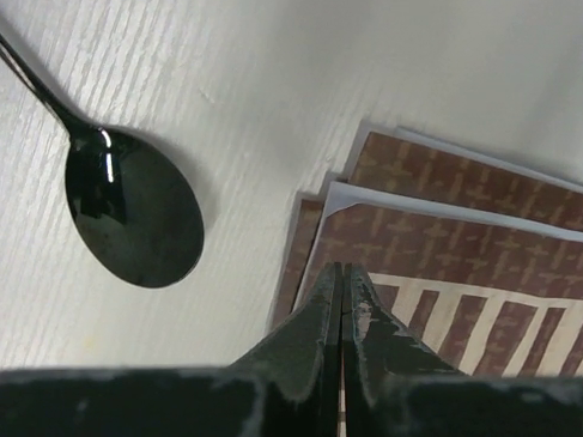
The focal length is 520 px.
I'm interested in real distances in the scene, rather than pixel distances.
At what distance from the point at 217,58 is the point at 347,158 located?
0.183ft

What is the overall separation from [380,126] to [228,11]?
0.063m

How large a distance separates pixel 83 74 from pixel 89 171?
30mm

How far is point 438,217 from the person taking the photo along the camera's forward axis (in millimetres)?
192

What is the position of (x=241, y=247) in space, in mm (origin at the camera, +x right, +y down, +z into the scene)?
(-18, 11, 195)

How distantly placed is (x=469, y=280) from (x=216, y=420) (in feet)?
0.634

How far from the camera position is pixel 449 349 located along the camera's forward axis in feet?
0.730

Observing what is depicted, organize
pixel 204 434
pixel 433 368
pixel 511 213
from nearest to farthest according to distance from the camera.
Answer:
pixel 204 434, pixel 433 368, pixel 511 213

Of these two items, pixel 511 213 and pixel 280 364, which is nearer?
pixel 280 364

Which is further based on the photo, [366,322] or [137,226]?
[137,226]

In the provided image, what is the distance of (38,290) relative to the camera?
194 mm

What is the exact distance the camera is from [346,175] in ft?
0.616

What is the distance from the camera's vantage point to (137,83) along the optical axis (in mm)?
168

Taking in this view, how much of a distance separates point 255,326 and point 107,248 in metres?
0.066

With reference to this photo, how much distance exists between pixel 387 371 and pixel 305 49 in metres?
0.122

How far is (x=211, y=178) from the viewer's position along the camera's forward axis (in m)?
0.183

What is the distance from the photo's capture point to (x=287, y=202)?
0.623ft

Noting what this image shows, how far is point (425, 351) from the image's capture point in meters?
0.084

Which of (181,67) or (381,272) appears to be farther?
(381,272)

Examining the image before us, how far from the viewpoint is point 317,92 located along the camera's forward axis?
17.4 centimetres

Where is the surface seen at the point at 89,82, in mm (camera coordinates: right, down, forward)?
(-62, -42, 167)

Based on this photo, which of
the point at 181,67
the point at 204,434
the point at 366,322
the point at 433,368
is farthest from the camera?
the point at 181,67

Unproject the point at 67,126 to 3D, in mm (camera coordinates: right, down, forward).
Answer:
(-69, -29, 169)
